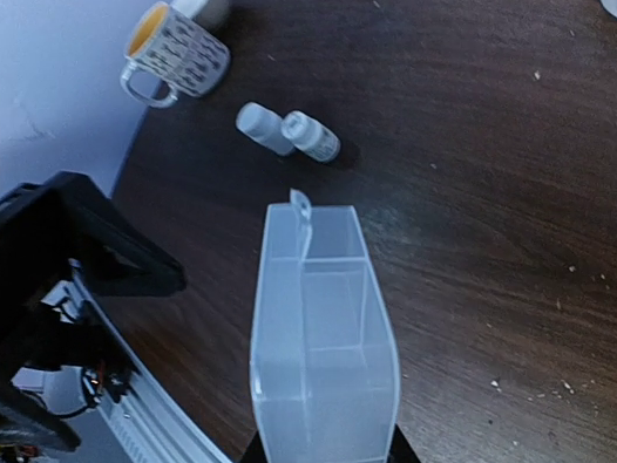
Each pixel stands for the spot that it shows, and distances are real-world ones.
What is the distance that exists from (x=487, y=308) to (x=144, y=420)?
0.411 meters

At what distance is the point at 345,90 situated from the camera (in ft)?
1.208

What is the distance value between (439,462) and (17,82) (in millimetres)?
732

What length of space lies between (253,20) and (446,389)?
20.07 inches

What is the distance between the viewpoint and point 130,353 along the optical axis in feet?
1.559

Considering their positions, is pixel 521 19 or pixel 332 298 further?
pixel 521 19

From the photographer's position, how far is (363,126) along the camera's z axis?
346mm

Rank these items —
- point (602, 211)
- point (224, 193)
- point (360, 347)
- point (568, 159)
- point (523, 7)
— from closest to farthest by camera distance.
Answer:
1. point (360, 347)
2. point (602, 211)
3. point (568, 159)
4. point (523, 7)
5. point (224, 193)

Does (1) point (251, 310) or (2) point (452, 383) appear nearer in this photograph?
(2) point (452, 383)

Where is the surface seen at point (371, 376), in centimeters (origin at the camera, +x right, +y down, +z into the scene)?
(1.0, 2.4, 6.1)

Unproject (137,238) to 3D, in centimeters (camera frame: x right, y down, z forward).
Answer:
(-7.7, 0.3, 16.9)

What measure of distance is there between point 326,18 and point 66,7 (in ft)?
1.486

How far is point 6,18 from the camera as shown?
438 mm

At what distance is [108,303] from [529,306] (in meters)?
0.545

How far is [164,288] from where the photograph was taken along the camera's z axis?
0.172 metres

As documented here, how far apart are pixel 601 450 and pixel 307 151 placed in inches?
12.73

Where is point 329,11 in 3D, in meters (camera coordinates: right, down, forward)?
(0.022, -0.258, 0.417)

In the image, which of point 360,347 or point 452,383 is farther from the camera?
point 452,383

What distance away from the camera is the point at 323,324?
0.071 meters

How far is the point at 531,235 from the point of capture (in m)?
0.239

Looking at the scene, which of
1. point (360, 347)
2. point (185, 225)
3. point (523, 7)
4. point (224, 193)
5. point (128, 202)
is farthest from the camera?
point (128, 202)

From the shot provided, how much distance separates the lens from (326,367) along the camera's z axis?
6.3 centimetres

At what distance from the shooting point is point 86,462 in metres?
0.496
